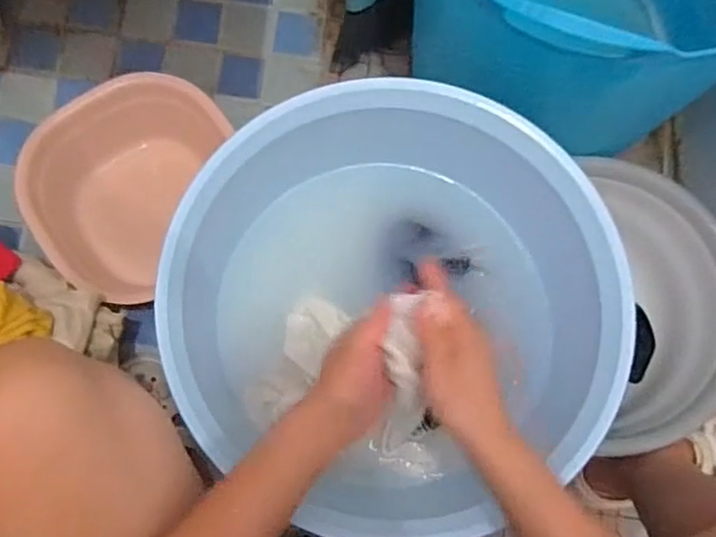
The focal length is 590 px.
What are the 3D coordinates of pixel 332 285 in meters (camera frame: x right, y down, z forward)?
(-0.029, 0.020, 0.615)

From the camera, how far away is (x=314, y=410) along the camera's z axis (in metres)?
0.406

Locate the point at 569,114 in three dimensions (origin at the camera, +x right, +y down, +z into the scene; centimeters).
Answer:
(23.9, -17.4, 74.9)

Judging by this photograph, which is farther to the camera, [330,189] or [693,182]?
[693,182]

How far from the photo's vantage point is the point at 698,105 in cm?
91.7

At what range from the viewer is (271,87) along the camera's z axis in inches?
35.78

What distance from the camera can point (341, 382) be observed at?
1.369 feet

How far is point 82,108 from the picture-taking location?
0.747 m

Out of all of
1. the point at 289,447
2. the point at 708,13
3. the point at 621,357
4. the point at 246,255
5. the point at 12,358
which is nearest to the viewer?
the point at 12,358

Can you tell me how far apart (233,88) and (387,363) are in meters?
0.601

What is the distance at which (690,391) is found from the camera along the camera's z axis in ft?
2.417

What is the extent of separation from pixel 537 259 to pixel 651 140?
44.8 centimetres

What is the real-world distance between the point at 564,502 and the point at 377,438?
204 millimetres

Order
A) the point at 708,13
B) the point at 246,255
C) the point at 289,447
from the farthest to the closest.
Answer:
the point at 708,13 → the point at 246,255 → the point at 289,447

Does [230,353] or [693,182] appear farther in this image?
[693,182]

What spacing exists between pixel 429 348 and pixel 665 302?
1.694ft

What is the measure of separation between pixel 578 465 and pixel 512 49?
1.420ft

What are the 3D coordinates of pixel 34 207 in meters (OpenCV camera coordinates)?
(-0.413, -0.078, 0.723)

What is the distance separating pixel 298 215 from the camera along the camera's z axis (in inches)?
24.07

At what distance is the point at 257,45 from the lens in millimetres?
916

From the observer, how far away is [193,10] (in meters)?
0.917

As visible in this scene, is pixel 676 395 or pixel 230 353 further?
pixel 676 395

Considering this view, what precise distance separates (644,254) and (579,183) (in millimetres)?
352
